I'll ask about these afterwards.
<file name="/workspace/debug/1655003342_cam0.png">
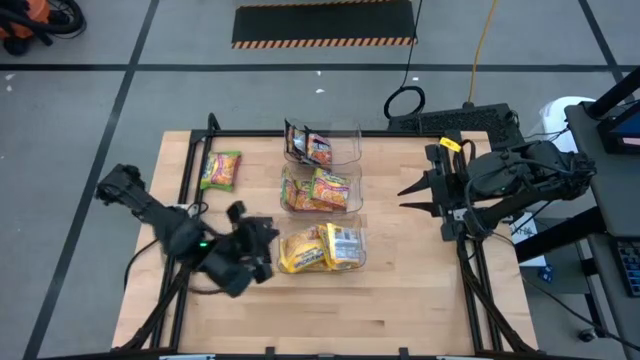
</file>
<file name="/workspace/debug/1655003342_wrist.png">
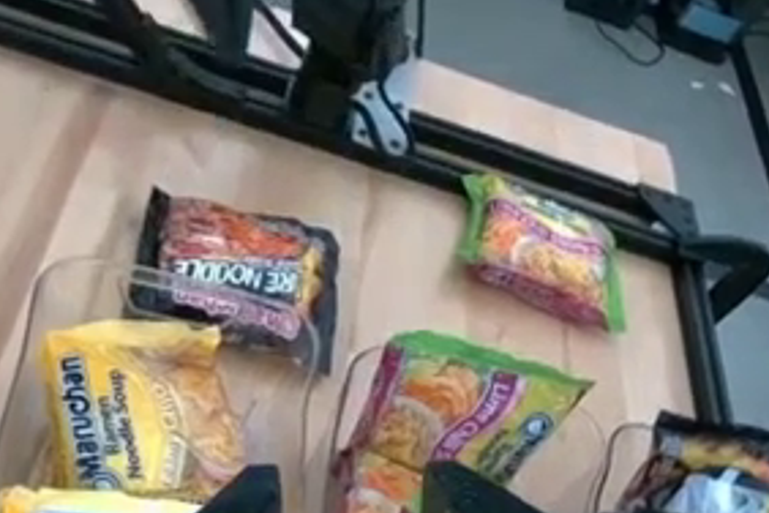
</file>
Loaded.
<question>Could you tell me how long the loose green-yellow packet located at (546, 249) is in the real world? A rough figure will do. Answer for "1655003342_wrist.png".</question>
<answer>15 cm, roughly.</answer>
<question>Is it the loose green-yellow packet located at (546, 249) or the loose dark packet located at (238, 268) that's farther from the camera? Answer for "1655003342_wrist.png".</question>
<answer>Looks like the loose green-yellow packet.</answer>
